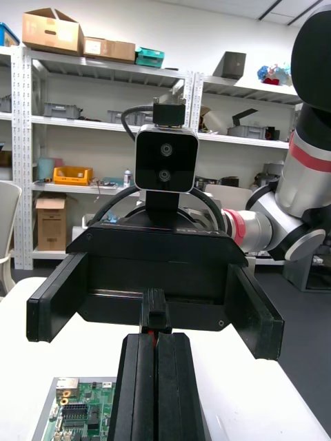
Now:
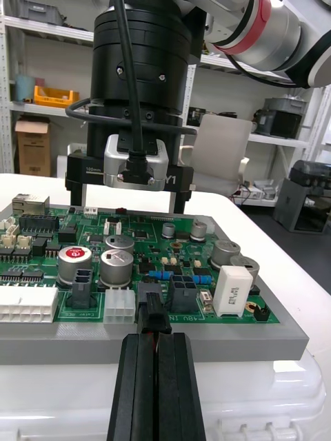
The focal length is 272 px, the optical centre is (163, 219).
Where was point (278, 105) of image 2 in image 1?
[275, 170]
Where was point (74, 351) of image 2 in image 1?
out of view
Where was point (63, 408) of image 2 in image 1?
out of view
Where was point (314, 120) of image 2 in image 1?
hidden
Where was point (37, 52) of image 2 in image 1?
[57, 138]
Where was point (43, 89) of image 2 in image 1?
[61, 169]
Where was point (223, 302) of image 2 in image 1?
out of view
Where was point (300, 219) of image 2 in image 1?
[310, 277]
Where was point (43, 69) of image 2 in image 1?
[62, 151]
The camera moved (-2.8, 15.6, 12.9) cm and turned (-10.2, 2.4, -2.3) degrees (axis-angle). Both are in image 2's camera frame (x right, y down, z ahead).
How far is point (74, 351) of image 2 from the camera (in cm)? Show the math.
Same point in image 1: out of view, so can't triangulate
Estimated depth ≈ 11.7 cm
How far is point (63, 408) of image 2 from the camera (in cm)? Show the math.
Same point in image 1: out of view, so can't triangulate
Estimated depth ≈ 13.0 cm
